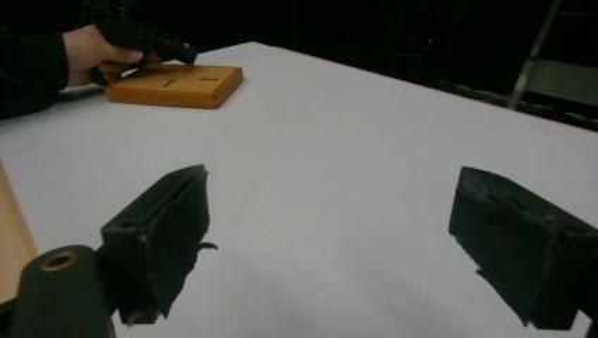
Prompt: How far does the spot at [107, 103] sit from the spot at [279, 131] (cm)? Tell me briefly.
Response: Roughly 26.8 centimeters in a straight line.

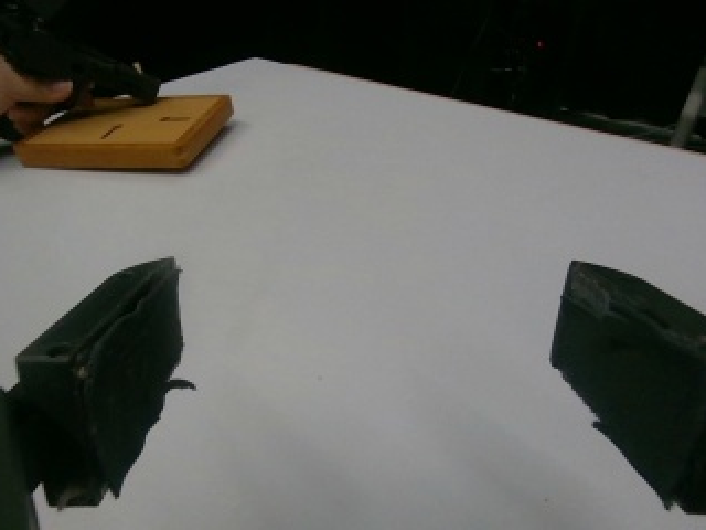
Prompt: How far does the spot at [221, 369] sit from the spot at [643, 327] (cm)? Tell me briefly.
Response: Roughly 19.2 centimeters in a straight line.

